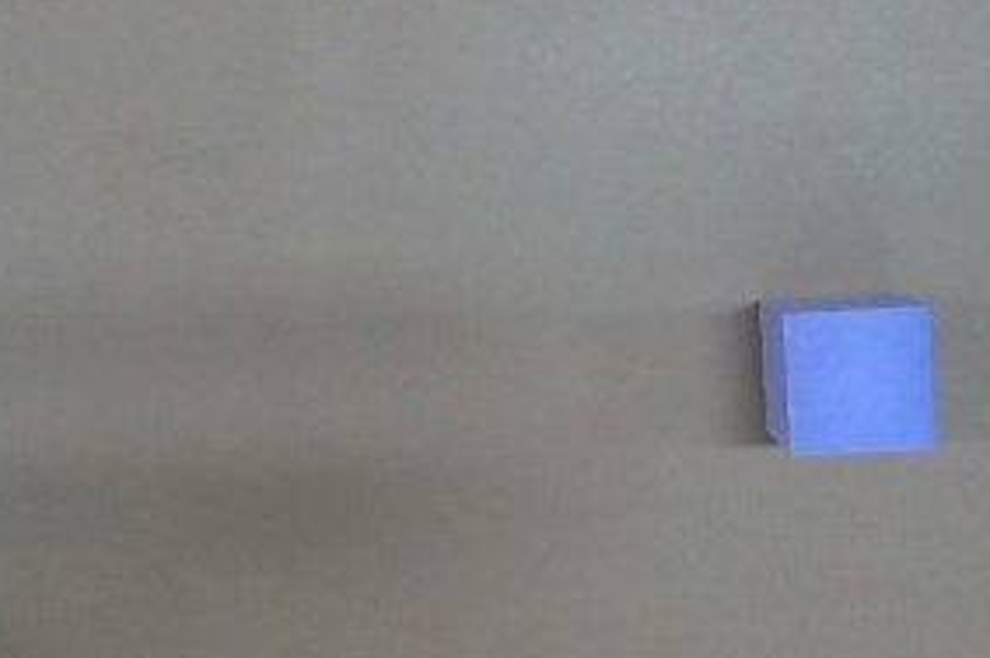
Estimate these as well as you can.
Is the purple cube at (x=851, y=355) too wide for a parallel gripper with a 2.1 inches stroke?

Yep.

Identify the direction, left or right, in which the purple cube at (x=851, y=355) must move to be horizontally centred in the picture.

left

